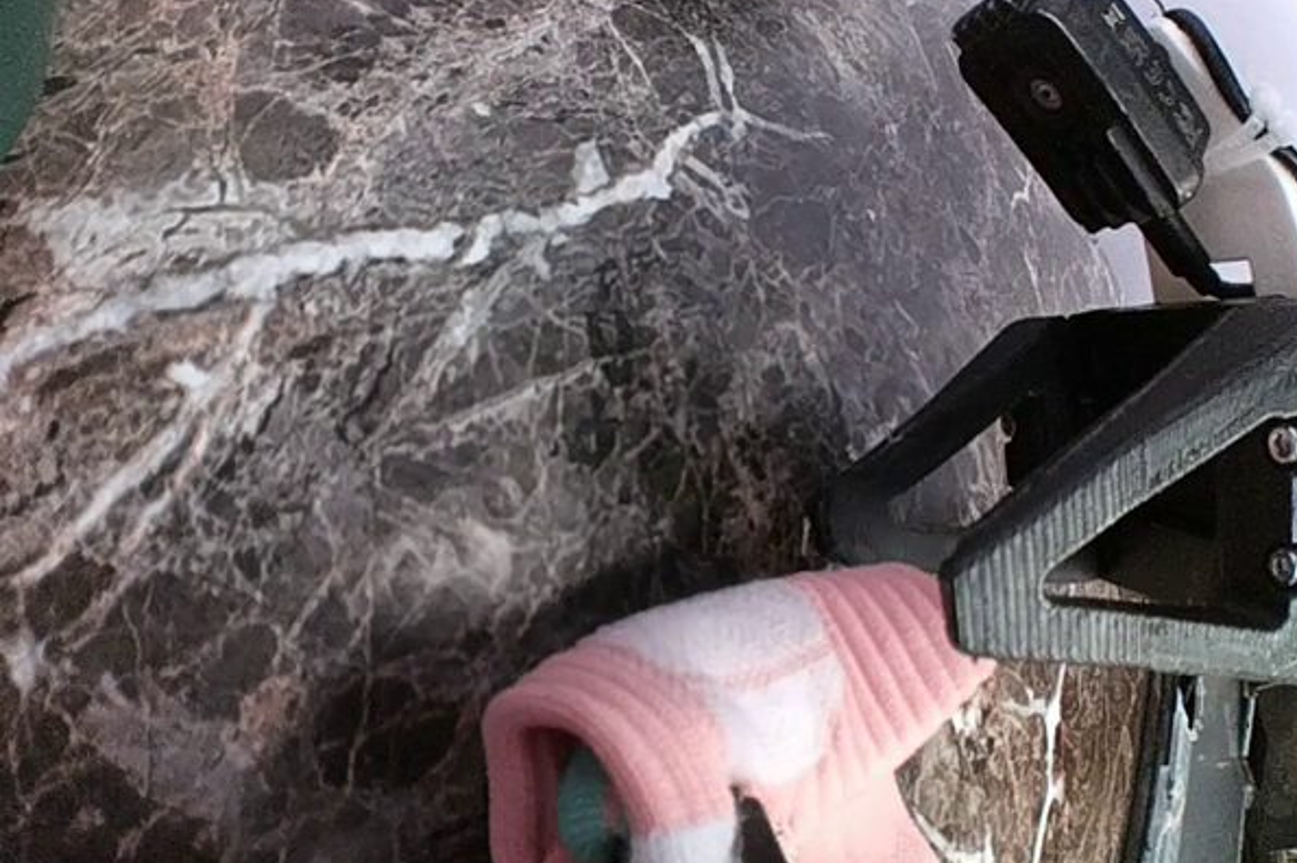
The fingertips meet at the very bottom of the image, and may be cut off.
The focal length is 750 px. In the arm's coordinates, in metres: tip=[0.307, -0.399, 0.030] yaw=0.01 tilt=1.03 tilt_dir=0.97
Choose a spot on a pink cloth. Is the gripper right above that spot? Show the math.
Pink cloth: at (792, 691)
Going straight down, the gripper lands at: (618, 817)
Offset right in the picture ≈ 0.014 m
Offset up in the picture ≈ 0.020 m
Picture right, in the arm's axes = (cos(yaw), sin(yaw)) = (cos(0.01), sin(0.01)) = (1.000, 0.010)
Picture up, in the arm's axes = (-sin(yaw), cos(yaw)) = (-0.010, 1.000)
Move = offset right * picture right + offset up * picture up = 0.014 * (1.000, 0.010) + 0.020 * (-0.010, 1.000) = (0.014, 0.020) m
Goal = tip + move = (0.307, -0.399) + (0.014, 0.020) = (0.321, -0.379) m
Length of the move = sqrt(0.014^2 + 0.020^2) = 0.024 m
Lined up (within 0.02 m)? 0.024 >= 0.02, so no
